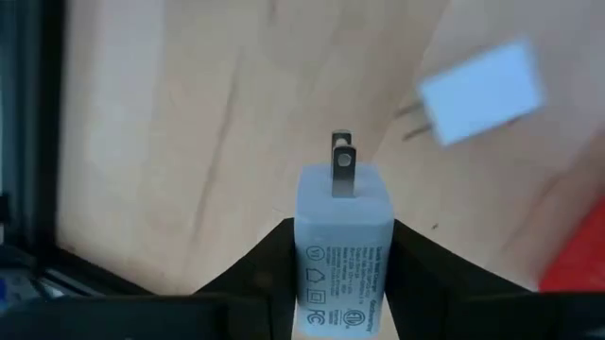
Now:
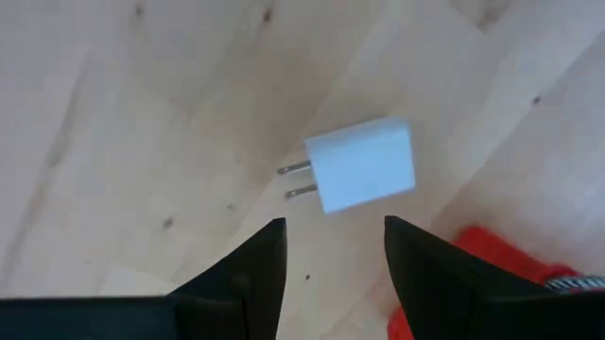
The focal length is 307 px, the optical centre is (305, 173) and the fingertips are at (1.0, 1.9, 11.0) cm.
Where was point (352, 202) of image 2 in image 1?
[473, 127]
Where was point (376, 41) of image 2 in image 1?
out of view
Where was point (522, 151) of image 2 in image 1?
out of view
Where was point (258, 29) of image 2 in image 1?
out of view
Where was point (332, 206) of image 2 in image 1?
[451, 134]
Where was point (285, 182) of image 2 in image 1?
[402, 123]
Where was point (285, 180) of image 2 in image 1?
[403, 121]
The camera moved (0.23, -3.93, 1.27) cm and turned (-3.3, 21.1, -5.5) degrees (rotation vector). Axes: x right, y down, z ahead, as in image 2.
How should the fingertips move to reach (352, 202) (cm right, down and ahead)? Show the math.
Same point in image 1: (473, 127)
Lens distortion: small
Without the rotation = (473, 127) rotated by (3.3, -21.1, 5.5) degrees = (351, 125)
Disparity in y = 125 − 202 = -77 px
Pixels from centre = 125 − 173 = -48 px
Depth = (focal length × move down − pixels from centre × move ahead) / disparity = (307 × (-3.93) − (-48) × 1.27) / (-77) = (-1206.51 − (-60.96)) / (-77) = -1145.55 / (-77) = 14.9 cm
Right of the camera = (x − centre x) × depth / focal length = (352 − 305) × 14.9 / 307 = 2.3 cm
Down from the camera = (y − centre y) × depth / focal length = (202 − 173) × 14.9 / 307 = 1.4 cm
Offset = (right, down, depth) − fingertips = (2.3, 1.4, 14.9) − (1.0, 1.9, 11.0) = (1.3, -0.5, 3.9) cm
If I closed now, would that point be between the fingertips? no
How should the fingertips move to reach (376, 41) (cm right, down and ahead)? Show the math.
Same point in image 1: out of view, so can't triangulate
Estimated depth ≈ 14.0 cm
Right of the camera = (x − centre x) × depth / focal length = (376 − 305) × 14.0 / 307 = 3.2 cm
Down from the camera = (y − centre y) × depth / focal length = (41 − 173) × 14.0 / 307 = -6.0 cm
Offset = (right, down, depth) − fingertips = (3.2, -6.0, 14.0) − (1.0, 1.9, 11.0) = (2.2, -7.9, 3.0) cm
If I closed now, would that point be between the fingertips? no
